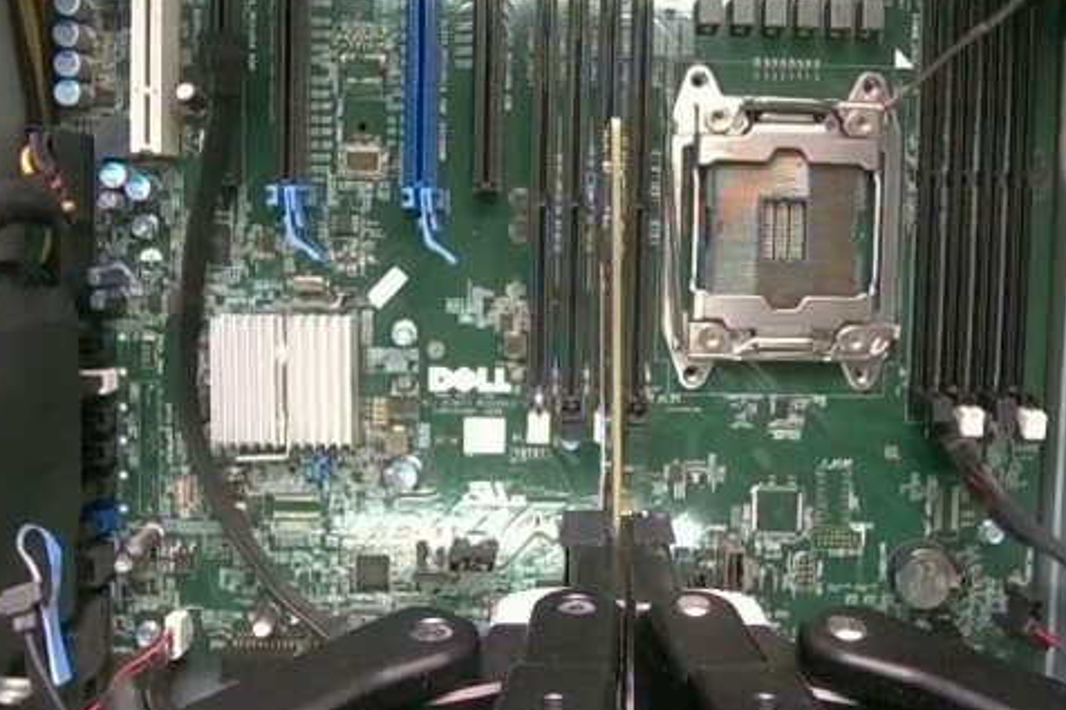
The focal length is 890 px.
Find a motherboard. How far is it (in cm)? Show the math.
Position in the image: (583, 236)
Edge pixels: (99, 202), (1051, 199)
Size in the image = √((1051 - 99)² + (202 - 199)²) = 952 px
Physical size ≈ 30.5 cm
Distance from the camera = focal length × physical size / size in the image = 890 × 30.5 / 952 = 28.5 cm
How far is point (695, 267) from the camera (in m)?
0.284
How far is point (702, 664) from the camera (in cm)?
9.5
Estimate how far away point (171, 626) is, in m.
0.281
